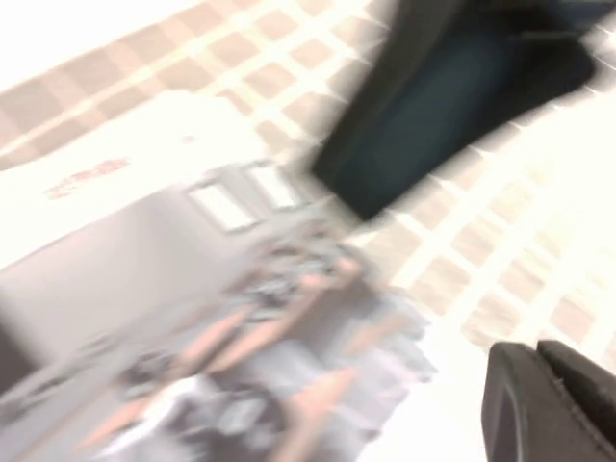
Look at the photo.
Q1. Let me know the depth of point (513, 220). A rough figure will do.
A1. 37 centimetres

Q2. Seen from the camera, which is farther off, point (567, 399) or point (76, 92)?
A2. Point (76, 92)

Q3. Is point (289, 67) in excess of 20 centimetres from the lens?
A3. Yes

